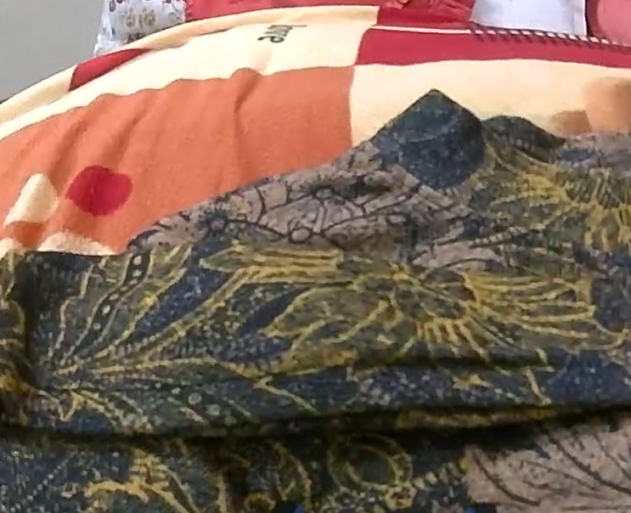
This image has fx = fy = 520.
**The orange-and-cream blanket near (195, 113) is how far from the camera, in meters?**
Roughly 0.241 m.

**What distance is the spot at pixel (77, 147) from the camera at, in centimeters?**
Estimated at 23.8 cm.

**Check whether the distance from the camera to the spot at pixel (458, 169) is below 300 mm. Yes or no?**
yes

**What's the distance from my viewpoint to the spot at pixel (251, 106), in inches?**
The depth is 9.3 in.

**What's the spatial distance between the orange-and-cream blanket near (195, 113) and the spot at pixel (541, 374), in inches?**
Best guess: 7.6 in.

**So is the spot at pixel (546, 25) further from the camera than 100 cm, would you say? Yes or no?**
no

